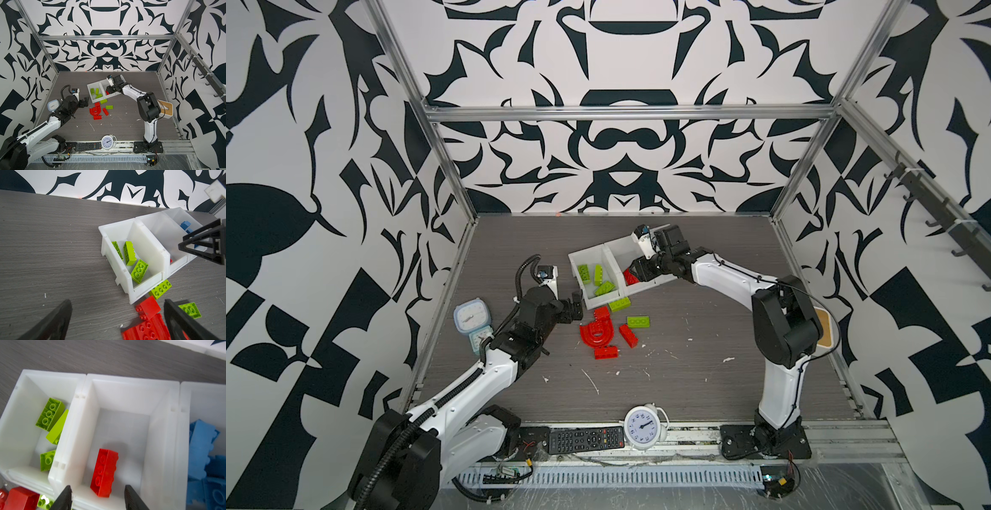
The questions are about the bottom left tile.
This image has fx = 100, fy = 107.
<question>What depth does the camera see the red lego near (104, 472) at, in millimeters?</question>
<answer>150 millimeters, roughly.</answer>
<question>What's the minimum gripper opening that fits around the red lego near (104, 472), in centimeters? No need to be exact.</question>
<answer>Probably around 3 centimeters.</answer>
